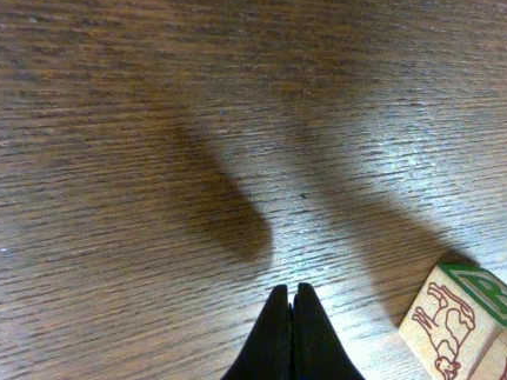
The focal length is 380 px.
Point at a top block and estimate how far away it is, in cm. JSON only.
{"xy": [466, 307], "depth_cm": 11.8}
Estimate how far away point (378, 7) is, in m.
0.084
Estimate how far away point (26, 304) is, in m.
0.080
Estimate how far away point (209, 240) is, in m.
0.092
